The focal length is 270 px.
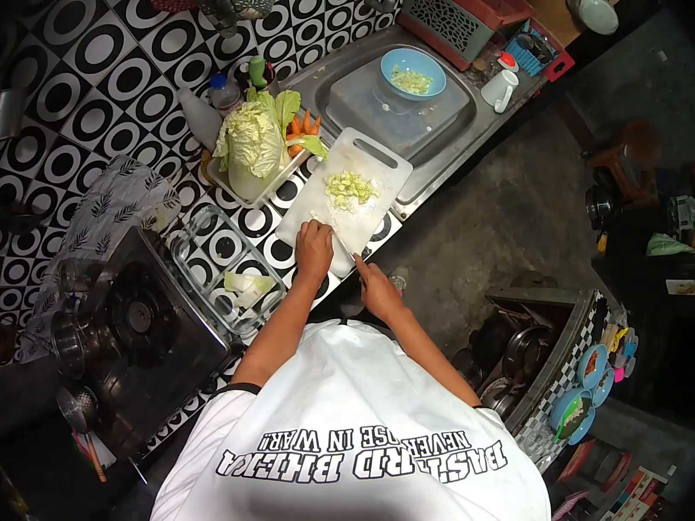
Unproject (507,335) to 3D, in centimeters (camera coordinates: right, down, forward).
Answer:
(91.0, 42.5, 128.1)

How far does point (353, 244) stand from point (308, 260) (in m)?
0.13

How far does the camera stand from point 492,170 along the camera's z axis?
1.50 metres

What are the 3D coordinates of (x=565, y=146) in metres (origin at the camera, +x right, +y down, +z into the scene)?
(1.726, -0.902, 1.436)

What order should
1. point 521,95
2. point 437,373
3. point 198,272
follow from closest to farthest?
point 437,373 → point 198,272 → point 521,95

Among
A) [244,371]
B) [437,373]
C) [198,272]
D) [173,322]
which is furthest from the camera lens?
[198,272]

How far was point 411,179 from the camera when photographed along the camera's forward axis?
2.067ft

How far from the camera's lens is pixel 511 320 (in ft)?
4.30

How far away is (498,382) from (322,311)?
3.211 feet

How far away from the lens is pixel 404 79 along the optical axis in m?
0.58

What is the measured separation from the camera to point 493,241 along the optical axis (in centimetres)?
149.1

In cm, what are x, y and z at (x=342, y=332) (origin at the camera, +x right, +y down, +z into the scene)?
(-0.8, 12.5, 45.5)

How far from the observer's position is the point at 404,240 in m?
1.49

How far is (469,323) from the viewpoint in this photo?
1462mm

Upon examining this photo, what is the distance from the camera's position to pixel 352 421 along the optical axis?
0.22 metres

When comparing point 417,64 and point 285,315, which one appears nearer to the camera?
point 285,315

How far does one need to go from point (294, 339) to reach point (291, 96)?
0.48 m

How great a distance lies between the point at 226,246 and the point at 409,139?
0.51 metres

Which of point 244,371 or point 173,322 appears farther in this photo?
point 173,322

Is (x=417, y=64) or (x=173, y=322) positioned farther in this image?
(x=417, y=64)

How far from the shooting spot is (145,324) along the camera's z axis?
0.46 metres

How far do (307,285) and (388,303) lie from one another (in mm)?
158

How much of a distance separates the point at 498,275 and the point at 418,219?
645mm
